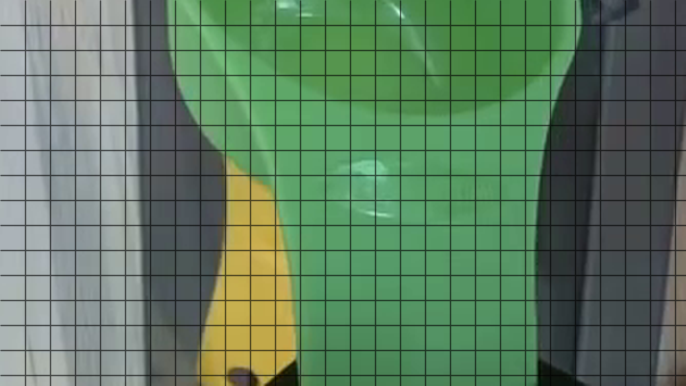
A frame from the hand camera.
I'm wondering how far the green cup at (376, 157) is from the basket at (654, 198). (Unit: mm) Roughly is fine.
175 millimetres
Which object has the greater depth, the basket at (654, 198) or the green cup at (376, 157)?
The basket
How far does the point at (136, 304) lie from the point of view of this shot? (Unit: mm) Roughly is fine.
249 millimetres
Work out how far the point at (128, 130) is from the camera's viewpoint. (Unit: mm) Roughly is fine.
245 millimetres
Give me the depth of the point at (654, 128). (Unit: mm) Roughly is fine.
230 millimetres
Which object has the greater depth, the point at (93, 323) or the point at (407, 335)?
The point at (93, 323)
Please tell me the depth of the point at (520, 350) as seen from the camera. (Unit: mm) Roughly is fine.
87 millimetres
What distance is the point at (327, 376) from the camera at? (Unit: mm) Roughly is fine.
83 millimetres
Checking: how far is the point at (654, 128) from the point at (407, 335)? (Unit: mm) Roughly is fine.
180 millimetres
